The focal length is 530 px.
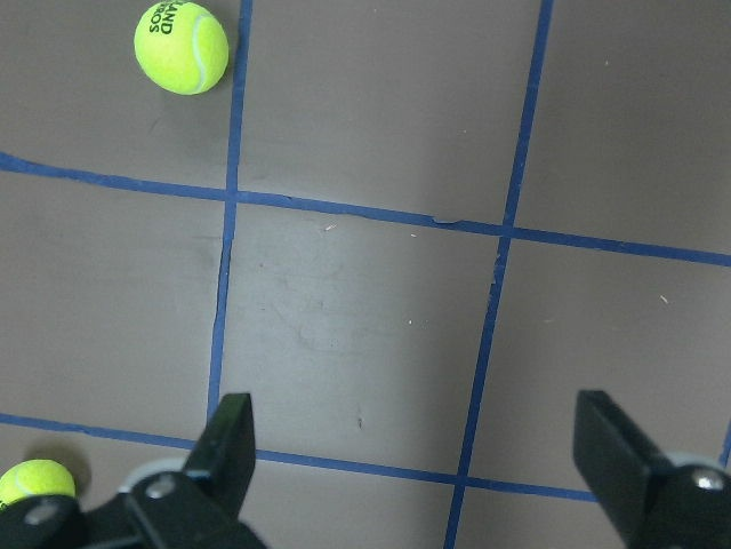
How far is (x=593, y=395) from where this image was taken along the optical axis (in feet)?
0.448

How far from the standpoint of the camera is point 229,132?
0.449 meters

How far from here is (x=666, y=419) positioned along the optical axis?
0.491m

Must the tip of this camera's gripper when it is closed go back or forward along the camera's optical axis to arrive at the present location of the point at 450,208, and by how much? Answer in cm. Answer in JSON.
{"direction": "forward", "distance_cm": 29.9}

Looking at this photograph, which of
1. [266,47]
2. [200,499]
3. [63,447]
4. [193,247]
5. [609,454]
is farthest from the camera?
[63,447]

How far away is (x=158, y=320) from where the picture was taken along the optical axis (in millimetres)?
481

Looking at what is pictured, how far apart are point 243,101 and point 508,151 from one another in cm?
22.5

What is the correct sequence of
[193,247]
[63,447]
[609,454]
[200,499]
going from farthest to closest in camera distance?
[63,447], [193,247], [609,454], [200,499]

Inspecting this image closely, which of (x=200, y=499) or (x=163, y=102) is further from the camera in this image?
(x=163, y=102)

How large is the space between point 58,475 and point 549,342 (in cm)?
46.2

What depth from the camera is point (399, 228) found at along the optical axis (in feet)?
1.516

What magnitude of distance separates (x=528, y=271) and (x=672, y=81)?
0.193 meters

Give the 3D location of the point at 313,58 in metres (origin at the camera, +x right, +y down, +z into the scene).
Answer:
(-0.050, -0.175, 0.437)

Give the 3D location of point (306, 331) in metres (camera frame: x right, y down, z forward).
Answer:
(-0.061, 0.053, 0.481)

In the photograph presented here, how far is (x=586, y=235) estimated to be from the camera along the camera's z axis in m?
0.461

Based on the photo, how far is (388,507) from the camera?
0.513 m

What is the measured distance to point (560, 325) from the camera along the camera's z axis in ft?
1.561

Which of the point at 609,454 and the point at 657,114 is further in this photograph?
the point at 657,114

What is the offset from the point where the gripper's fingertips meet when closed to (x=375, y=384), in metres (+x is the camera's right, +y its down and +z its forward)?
(-0.011, 0.064, 0.330)

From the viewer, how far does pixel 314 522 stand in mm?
517

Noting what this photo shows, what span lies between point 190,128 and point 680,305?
45.1cm

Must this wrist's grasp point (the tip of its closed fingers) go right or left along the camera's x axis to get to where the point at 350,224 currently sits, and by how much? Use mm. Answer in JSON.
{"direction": "left", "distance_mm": 33}

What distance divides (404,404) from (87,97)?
38.2 centimetres

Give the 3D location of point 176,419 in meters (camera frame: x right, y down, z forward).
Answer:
(-0.185, 0.137, 0.499)

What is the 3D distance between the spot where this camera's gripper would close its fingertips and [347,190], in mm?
319

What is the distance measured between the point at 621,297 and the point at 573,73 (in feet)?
0.642

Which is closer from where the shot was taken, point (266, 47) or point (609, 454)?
point (609, 454)
